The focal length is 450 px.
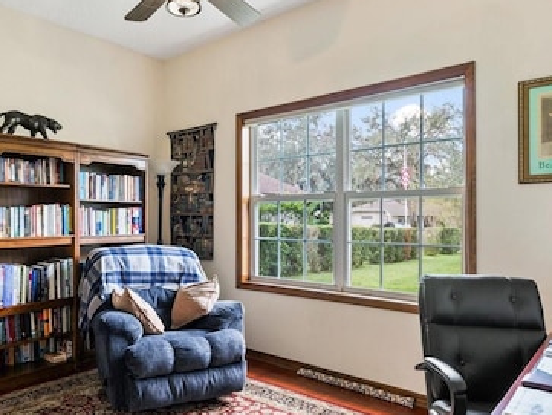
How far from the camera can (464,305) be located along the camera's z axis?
223cm

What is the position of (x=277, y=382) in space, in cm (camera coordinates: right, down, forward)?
(-1, 127, 333)

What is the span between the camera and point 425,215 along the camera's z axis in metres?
3.20

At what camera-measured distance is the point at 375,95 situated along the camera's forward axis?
3.27 metres

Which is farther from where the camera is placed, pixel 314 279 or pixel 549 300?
pixel 314 279

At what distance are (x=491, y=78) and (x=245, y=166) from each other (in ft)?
6.25

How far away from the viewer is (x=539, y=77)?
2.72 metres

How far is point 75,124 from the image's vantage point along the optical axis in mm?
3771

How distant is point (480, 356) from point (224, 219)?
7.83ft

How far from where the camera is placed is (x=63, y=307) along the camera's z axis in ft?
10.8

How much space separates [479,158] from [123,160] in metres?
2.63

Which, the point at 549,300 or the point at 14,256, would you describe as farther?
the point at 14,256

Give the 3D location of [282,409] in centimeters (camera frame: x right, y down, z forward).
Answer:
(2, 125, 284)

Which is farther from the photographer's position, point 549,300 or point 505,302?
point 549,300

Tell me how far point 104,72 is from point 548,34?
130 inches

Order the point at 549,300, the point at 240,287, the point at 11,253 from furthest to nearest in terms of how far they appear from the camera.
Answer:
the point at 240,287
the point at 11,253
the point at 549,300

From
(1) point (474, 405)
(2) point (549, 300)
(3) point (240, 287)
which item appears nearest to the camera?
(1) point (474, 405)

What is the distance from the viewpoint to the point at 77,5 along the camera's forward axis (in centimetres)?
332

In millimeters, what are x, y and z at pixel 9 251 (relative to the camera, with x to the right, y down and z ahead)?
(-2065, 345, 3237)

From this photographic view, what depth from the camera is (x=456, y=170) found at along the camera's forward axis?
309cm

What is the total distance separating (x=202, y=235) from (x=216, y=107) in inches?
46.3

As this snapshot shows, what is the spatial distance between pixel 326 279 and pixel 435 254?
808 mm

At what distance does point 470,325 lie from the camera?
223 cm
